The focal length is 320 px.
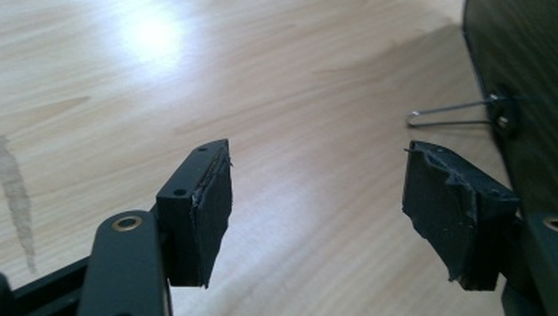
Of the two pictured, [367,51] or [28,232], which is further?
[367,51]

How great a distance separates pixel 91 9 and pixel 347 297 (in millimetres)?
285

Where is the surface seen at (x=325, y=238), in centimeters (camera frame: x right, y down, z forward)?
(2.6, 4.5, 17.7)

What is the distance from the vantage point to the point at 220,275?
0.523 feet

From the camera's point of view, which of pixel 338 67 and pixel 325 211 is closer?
pixel 325 211

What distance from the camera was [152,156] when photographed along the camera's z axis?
19.1cm

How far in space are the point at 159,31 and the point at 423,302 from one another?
26.2cm

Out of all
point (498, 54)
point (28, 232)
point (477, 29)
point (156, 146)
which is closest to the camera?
point (28, 232)

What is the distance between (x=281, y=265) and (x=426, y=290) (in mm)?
79

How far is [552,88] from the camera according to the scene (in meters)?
0.176

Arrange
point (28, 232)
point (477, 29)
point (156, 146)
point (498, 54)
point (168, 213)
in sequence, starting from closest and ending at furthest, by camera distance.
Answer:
point (168, 213) < point (28, 232) < point (156, 146) < point (498, 54) < point (477, 29)

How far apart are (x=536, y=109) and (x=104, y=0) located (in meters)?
0.331

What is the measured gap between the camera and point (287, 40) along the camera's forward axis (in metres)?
0.270

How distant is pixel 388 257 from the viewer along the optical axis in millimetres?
176

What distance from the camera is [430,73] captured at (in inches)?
10.73

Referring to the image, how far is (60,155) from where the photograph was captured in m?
0.184

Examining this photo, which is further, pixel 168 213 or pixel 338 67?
pixel 338 67

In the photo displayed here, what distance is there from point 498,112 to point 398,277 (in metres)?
0.148

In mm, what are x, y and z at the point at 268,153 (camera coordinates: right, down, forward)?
(-6, -3, 203)

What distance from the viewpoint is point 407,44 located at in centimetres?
29.1

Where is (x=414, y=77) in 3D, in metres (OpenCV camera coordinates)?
(0.115, -0.068, 0.266)

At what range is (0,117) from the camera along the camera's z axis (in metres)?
0.192
